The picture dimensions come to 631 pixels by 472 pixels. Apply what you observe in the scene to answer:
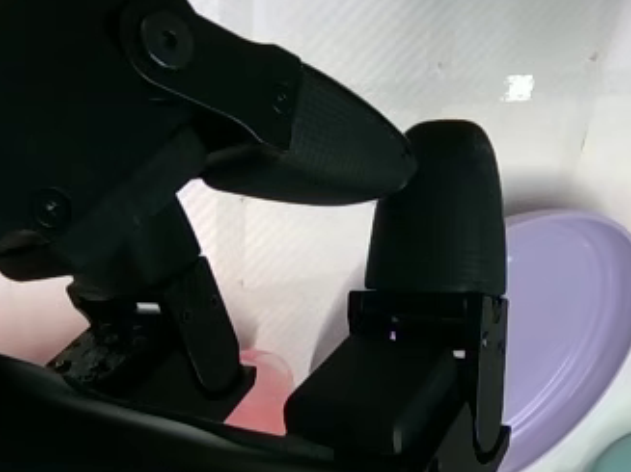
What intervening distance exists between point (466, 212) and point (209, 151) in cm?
5.1

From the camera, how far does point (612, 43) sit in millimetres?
356

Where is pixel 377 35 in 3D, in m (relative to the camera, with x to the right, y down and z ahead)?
(0.025, -0.077, 0.304)

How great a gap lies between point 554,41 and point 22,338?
256 mm

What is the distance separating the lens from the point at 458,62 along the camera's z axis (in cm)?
32.6

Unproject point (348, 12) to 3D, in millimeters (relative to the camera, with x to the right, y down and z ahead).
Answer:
(13, -83, 295)

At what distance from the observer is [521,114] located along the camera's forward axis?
0.35m

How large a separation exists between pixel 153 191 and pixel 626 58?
33.4cm

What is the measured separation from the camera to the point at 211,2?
0.27 meters

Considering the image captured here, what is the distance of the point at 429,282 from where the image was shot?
12.6 centimetres

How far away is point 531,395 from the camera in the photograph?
1.489ft

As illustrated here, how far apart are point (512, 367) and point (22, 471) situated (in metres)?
0.40

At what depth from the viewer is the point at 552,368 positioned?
44.9 centimetres

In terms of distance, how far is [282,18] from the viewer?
0.938ft

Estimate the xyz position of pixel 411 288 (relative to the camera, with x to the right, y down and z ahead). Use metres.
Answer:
(0.016, 0.009, 0.127)

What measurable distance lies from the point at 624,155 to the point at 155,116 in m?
0.36

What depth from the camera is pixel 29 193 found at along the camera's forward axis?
75mm
